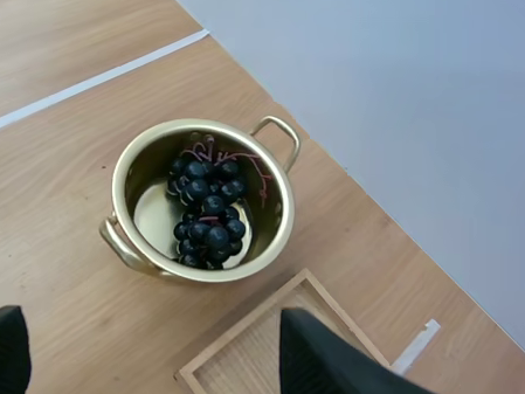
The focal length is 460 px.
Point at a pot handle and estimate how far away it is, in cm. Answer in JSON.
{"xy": [125, 253], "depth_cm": 33.9}
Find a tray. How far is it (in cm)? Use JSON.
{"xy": [232, 379], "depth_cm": 39.2}
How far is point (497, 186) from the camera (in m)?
0.411
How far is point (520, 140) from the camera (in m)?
0.376
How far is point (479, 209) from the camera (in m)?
0.436
